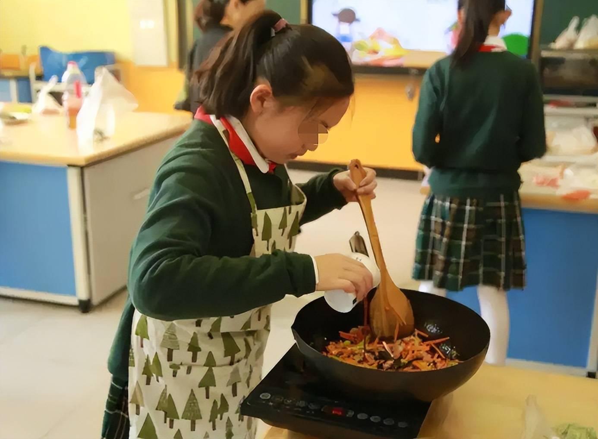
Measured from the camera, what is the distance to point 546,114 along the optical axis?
3.30 m

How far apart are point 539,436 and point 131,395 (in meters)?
0.63

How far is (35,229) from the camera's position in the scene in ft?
7.94

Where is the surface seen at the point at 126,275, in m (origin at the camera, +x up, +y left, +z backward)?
(-0.23, 0.70, -2.62)

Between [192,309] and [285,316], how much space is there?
5.63ft

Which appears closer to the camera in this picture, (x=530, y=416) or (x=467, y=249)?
(x=530, y=416)

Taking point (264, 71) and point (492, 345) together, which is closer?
point (264, 71)

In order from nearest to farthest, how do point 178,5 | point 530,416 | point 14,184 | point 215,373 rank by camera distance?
point 530,416 < point 215,373 < point 14,184 < point 178,5

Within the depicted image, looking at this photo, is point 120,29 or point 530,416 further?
point 120,29

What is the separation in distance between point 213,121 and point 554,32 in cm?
337

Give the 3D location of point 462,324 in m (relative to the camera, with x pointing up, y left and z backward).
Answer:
(-0.15, -0.24, -0.94)

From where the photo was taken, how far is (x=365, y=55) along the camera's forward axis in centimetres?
421

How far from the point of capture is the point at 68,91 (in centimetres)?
270

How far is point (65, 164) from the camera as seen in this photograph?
2283mm

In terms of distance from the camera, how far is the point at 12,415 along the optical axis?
1844 millimetres

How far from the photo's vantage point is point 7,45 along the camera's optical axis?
197 inches

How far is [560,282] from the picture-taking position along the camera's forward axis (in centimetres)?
200

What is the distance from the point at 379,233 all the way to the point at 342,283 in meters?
2.63

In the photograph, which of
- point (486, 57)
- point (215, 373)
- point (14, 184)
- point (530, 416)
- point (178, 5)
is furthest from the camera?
point (178, 5)

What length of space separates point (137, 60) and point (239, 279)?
14.0ft

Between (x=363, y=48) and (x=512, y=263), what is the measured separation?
8.70 feet

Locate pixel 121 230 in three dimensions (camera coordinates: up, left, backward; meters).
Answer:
(-0.04, 0.70, -2.55)

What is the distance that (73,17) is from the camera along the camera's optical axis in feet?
15.7
